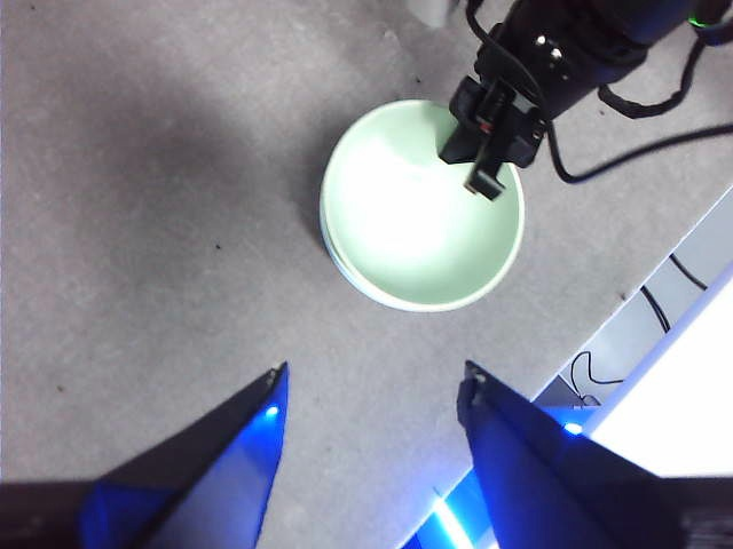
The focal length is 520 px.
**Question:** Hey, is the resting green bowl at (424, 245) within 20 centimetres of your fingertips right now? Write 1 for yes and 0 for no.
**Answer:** 0

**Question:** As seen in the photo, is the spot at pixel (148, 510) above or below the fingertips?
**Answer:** below

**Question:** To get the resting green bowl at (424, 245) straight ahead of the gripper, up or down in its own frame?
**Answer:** down

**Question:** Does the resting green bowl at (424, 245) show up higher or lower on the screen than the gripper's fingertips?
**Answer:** higher

